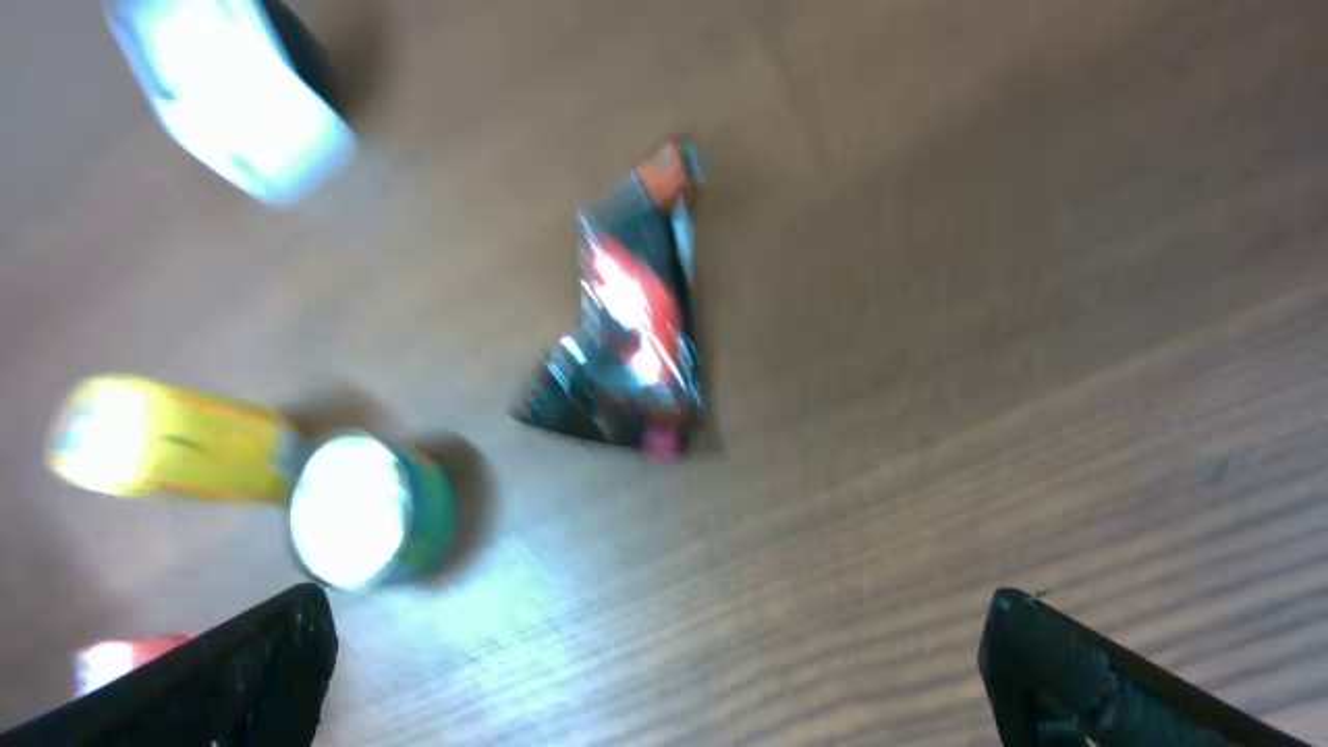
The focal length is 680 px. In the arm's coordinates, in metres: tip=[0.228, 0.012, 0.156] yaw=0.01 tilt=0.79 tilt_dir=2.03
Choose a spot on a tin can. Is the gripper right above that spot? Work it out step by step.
Tin can: pixel (154, 438)
Where the gripper would land: (844, 579)
Gap right in the image: about -0.305 m
Gap up in the image: about 0.057 m
Image right, in the arm's axes = (cos(yaw), sin(yaw)) = (cos(0.01), sin(0.01)) = (1.000, 0.010)
Image up, in the arm's axes = (-sin(yaw), cos(yaw)) = (-0.010, 1.000)
Move = gap right * image right + gap up * image up = -0.305 * (1.000, 0.010) + 0.057 * (-0.010, 1.000) = (-0.306, 0.054) m
Target = tip + move = (0.228, 0.012) + (-0.306, 0.054) = (-0.078, 0.066) m
Length of the move = sqrt((-0.306)^2 + 0.054^2) = 0.311 m
Lined up (within 0.02 m)? 0.311 >= 0.02, so no
